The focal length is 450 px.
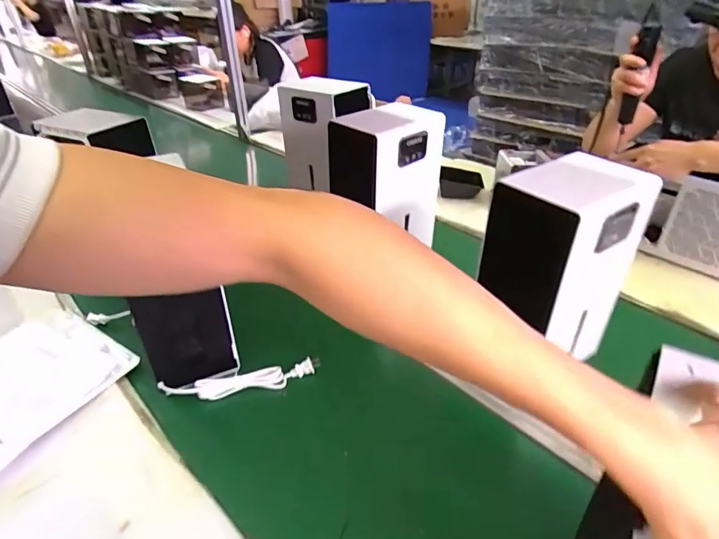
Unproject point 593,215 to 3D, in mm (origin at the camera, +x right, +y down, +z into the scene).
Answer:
(301, -70, 583)

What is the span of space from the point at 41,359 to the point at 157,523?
372 millimetres

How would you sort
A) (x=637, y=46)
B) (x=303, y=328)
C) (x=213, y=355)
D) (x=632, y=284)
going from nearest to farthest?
(x=213, y=355)
(x=303, y=328)
(x=637, y=46)
(x=632, y=284)

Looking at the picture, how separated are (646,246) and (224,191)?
3.627ft

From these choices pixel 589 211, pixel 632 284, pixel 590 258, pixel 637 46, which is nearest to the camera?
pixel 589 211

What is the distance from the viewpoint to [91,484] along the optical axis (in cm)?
63.4

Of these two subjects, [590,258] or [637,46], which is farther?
[637,46]

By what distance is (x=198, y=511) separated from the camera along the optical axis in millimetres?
597

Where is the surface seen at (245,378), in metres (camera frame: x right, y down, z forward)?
(-0.200, 0.191, 0.792)

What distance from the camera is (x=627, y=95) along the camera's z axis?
100.0cm

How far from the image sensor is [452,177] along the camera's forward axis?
4.494 feet

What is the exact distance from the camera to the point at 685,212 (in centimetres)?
99.8

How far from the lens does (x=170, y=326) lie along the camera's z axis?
722 millimetres

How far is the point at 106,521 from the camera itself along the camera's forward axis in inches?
23.51

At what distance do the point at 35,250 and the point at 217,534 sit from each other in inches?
19.17

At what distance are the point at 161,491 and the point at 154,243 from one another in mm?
523

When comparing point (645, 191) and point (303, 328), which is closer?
point (645, 191)

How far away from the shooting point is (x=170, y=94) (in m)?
2.574

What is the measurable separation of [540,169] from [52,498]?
83.4cm

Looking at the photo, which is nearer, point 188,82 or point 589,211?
point 589,211

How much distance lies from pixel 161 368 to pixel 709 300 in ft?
3.759

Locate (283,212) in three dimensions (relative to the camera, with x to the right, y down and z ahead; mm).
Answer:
(-47, -35, 277)

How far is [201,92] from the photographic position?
2386mm
